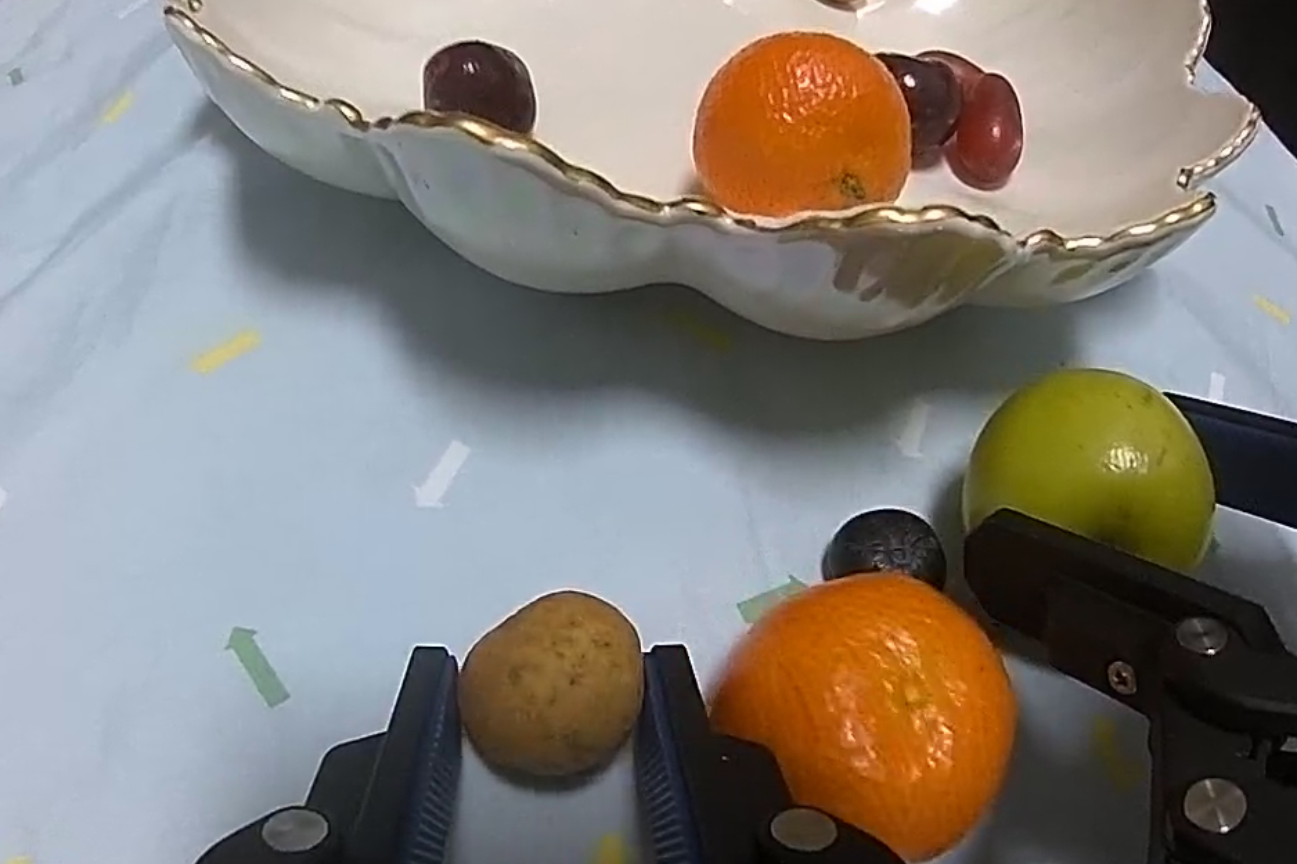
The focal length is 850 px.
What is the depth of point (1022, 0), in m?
0.220
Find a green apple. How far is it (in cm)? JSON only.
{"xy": [1083, 449], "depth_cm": 11.6}
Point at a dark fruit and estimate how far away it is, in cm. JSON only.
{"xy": [483, 81], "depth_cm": 17.9}
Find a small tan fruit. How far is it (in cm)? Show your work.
Position in the image: (552, 680)
Endpoints: (458, 684), (641, 684)
Span in pixels = 641 − 458 = 183 px
Real span ≈ 2.4 cm
Distance from the camera = focal length × real span / span in pixels = 850 × 2.4 / 183 = 11.1 cm
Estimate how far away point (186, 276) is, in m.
0.178
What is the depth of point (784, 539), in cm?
15.1
